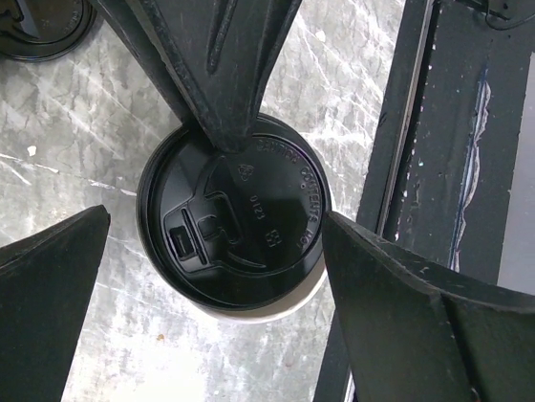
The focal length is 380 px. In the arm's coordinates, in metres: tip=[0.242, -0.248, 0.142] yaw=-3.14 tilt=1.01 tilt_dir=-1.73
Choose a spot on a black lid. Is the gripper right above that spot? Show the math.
Black lid: pixel (7, 0)
Where the gripper would land: (211, 219)
Offset right in the image ≈ -0.121 m
Offset up in the image ≈ 0.142 m
Image right, in the arm's axes = (cos(yaw), sin(yaw)) = (cos(-3.14), sin(-3.14)) = (-1.000, -0.002)
Image up, in the arm's axes = (-sin(yaw), cos(yaw)) = (0.002, -1.000)
Move = offset right × image right + offset up × image up = -0.121 × (-1.000, -0.002) + 0.142 × (0.002, -1.000) = (0.121, -0.142) m
Target = tip + move = (0.242, -0.248) + (0.121, -0.142) = (0.363, -0.390) m
Distance to move = √(0.121² + (-0.142)²) = 0.187 m
Lined up (within 0.02 m)? 0.187 ≥ 0.02, so no
